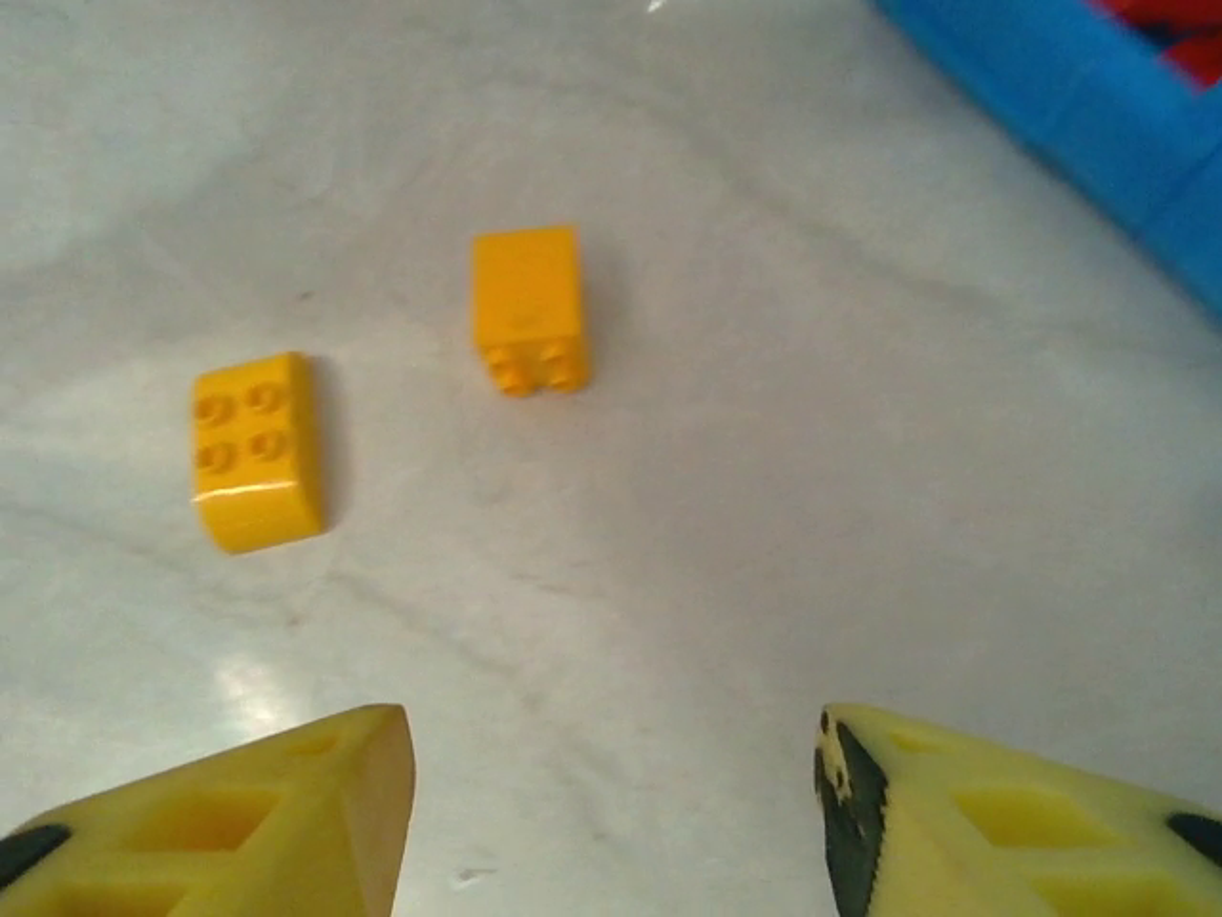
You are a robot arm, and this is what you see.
> If this photo were printed on thin paper and viewed through the back against a light, would the yellow brick at 531,344 appear to the left or right of the yellow block at 256,415?
left
> Suppose a straight sweep across the picture passes the yellow brick at 531,344 and then the yellow block at 256,415. Does it end on the right or left side?
left
